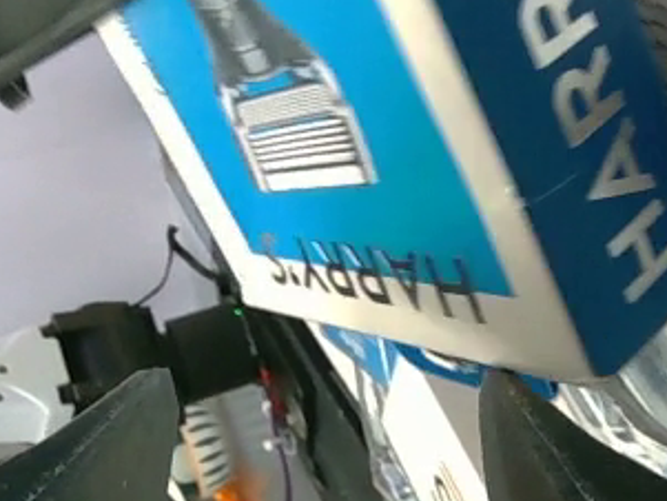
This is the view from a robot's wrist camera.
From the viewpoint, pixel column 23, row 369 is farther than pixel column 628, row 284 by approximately 411 millimeters.
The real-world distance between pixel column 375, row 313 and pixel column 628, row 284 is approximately 55 millimeters.
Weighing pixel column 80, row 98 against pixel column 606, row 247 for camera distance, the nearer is pixel column 606, row 247.
